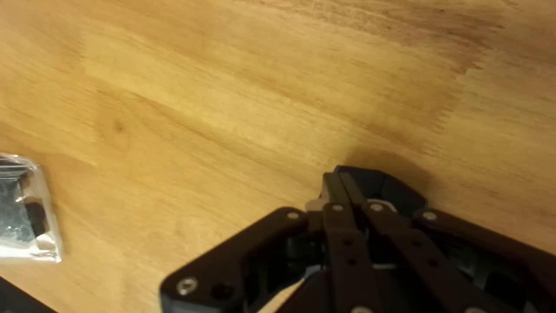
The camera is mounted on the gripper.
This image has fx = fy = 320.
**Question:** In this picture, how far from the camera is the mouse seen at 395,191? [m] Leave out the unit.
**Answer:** 0.174

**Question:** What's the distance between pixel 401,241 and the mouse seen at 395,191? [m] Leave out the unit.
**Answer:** 0.082

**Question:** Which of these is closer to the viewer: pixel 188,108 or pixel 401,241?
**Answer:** pixel 401,241

